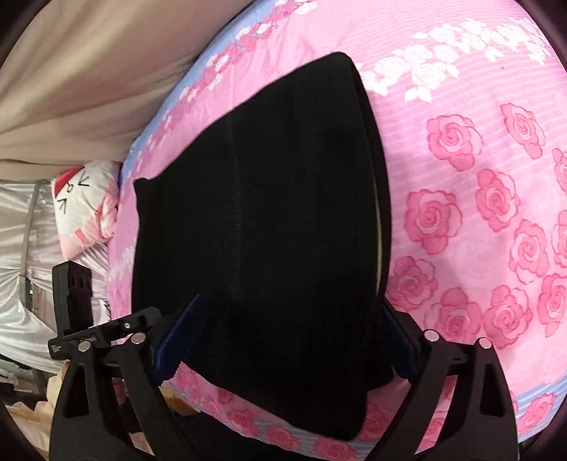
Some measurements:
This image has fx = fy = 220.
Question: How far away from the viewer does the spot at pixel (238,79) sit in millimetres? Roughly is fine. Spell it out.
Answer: two hundred forty-two millimetres

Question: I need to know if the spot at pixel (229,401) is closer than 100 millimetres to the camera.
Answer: no

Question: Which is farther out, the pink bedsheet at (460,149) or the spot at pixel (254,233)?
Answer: the spot at pixel (254,233)

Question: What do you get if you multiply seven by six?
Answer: Seven times six is 42.

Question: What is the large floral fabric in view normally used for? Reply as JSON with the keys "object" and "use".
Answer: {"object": "floral bed sheet", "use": "covering a bed or mattress"}

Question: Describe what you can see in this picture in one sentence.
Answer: A folded piece of black cloth lies on pink fabric printed with roses, with my black gripper fingers reaching in from the bottom of the view.

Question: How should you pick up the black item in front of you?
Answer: Pinch a fold or edge of the soft cloth gently and lift it slowly so it doesn't drag the fabric underneath.

